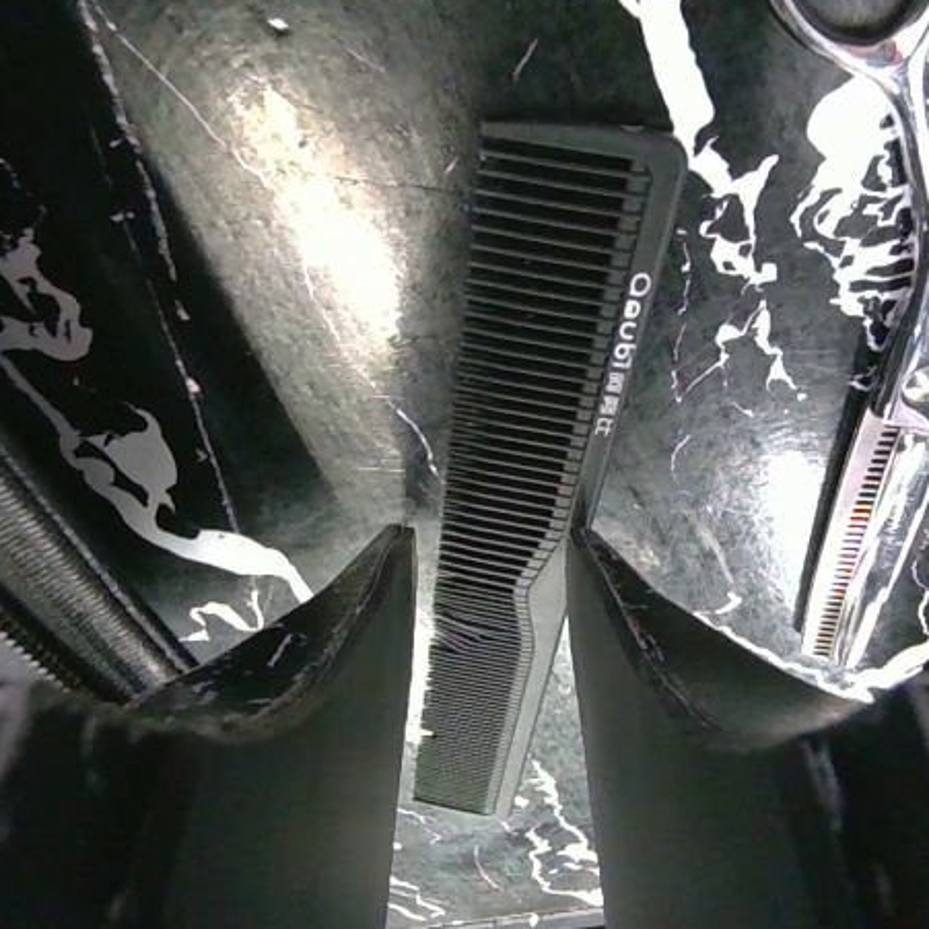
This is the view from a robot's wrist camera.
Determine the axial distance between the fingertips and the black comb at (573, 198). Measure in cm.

1.9 centimeters

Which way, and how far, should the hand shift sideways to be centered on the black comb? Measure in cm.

right: 1.3 centimeters

